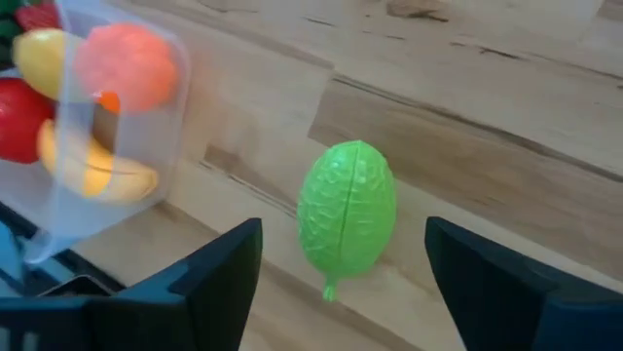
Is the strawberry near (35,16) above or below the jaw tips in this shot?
The strawberry near (35,16) appears above the jaw tips in the shot.
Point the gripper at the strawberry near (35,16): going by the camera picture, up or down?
Per the wrist feed, pointing the jaws at the strawberry near (35,16) needs a move up.
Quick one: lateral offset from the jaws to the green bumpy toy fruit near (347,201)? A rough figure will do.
Measured left/right from the fingertips, the green bumpy toy fruit near (347,201) sits 4 millimetres right.
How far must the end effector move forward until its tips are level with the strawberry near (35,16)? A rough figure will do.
The gripper's remaining advance to be level with the strawberry near (35,16) is 131 millimetres.
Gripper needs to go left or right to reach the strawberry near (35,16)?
For alignment with the strawberry near (35,16), the direction of travel is left.
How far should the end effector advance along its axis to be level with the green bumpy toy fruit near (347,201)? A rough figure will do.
The along-axis distance from the fingertips to the green bumpy toy fruit near (347,201) works out to 36 millimetres.
